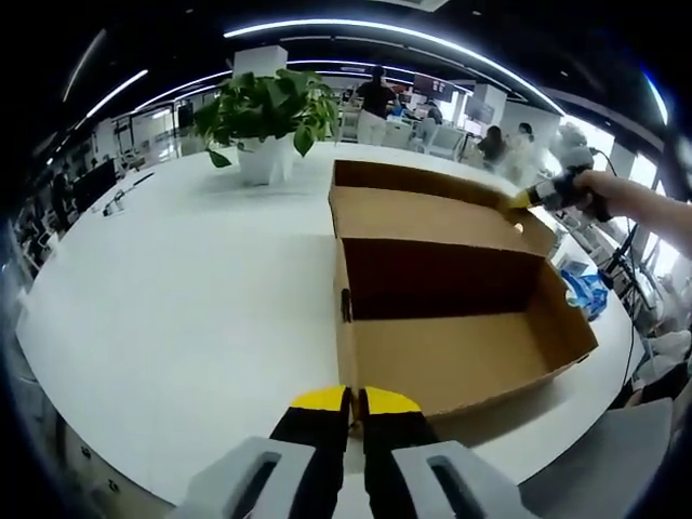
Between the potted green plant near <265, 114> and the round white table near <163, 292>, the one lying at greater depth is the potted green plant.
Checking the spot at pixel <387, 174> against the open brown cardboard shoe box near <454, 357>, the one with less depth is the open brown cardboard shoe box near <454, 357>.
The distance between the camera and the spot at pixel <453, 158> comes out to 2327 mm.
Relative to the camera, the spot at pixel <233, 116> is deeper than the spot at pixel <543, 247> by 61 mm.
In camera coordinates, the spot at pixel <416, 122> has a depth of 2377 mm.
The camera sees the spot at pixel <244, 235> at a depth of 344 mm.
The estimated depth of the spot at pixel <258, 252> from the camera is 317 mm.
